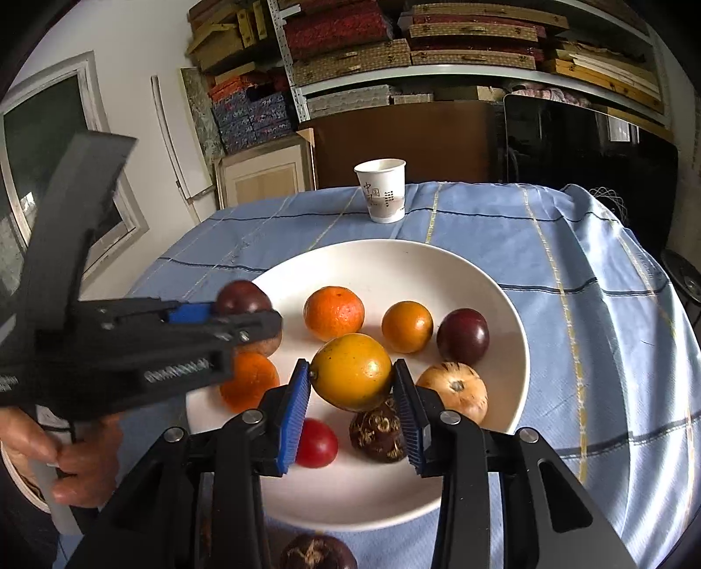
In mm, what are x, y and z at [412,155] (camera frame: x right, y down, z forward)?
(258, -625, 1037)

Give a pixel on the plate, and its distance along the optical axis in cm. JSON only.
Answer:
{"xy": [504, 307], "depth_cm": 17.8}

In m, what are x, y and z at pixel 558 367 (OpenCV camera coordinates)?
(0.161, 0.054, 0.161)

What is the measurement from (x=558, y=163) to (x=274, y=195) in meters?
1.324

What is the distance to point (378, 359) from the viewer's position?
114 mm

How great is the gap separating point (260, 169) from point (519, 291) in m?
1.364

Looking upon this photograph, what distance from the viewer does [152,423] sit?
0.189 m

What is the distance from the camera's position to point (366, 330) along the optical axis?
228mm

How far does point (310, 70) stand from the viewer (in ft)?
2.910

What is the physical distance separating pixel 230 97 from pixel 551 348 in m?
1.763

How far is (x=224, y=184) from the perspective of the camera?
52.35 inches

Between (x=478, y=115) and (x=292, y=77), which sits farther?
(x=292, y=77)

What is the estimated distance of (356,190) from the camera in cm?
49.6

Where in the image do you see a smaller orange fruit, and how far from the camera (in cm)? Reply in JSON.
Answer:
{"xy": [408, 326], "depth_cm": 18.1}

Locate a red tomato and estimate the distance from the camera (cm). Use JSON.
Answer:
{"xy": [316, 443], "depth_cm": 13.3}

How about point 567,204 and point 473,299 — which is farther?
point 567,204

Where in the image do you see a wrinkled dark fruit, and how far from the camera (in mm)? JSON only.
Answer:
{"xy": [380, 431], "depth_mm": 135}

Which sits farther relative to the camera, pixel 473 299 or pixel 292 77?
pixel 292 77

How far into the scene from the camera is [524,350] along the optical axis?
14.5cm

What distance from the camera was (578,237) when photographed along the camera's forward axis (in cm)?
25.1

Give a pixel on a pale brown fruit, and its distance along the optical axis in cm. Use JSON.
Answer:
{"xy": [454, 392], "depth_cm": 13.3}

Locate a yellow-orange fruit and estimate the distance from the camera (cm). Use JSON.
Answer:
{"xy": [352, 371], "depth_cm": 10.8}

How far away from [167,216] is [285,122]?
2.632 ft
